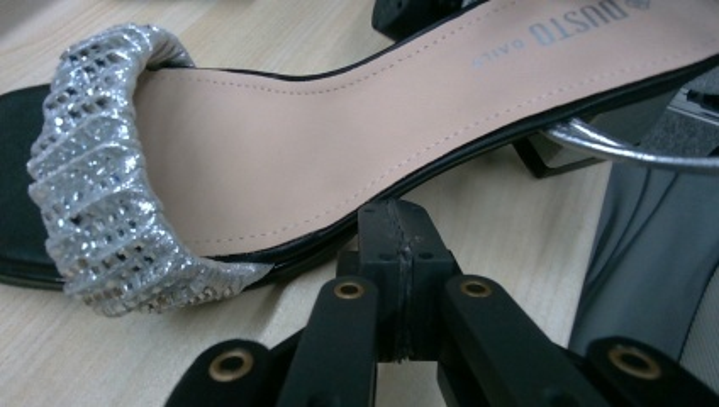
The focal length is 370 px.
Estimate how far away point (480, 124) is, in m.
0.112
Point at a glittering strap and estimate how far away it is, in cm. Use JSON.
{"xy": [105, 165], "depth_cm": 9.0}
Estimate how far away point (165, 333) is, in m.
0.104
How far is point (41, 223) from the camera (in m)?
0.116
